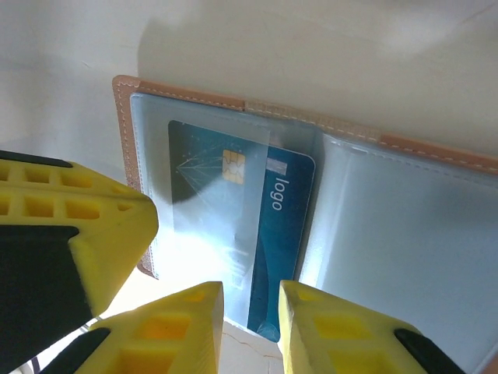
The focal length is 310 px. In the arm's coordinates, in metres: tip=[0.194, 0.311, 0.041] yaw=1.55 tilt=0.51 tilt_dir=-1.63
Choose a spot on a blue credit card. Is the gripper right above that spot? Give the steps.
Blue credit card: at (289, 174)
Where the gripper would land: (280, 257)
Gap right in the picture: about 0.001 m
Gap up in the picture: about 0.033 m
Picture right, in the arm's axes = (cos(yaw), sin(yaw)) = (cos(1.55), sin(1.55)) = (0.021, 1.000)
Picture up, in the arm's axes = (-sin(yaw), cos(yaw)) = (-1.000, 0.021)
Move = gap right * picture right + gap up * picture up = 0.001 * (0.021, 1.000) + 0.033 * (-1.000, 0.021) = (-0.033, 0.002) m
Target = tip + move = (0.194, 0.311) + (-0.033, 0.002) = (0.161, 0.313) m
Length of the move = sqrt((-0.033)^2 + 0.002^2) = 0.033 m
Lined up (within 0.02 m)? 0.033 >= 0.02, so no
